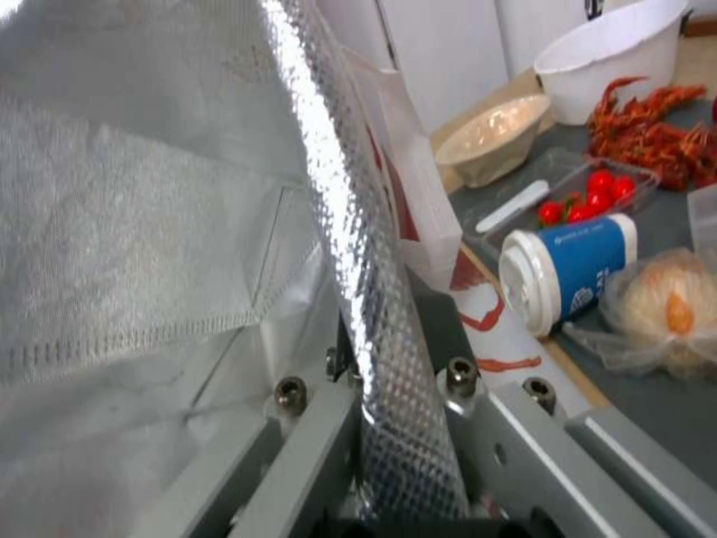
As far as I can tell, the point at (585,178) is 51.9 cm from the camera.
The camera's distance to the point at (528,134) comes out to 58.2 cm.
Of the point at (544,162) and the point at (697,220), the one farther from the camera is the point at (544,162).
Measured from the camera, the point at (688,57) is 64.4 cm away.
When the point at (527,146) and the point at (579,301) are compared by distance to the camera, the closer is the point at (579,301).
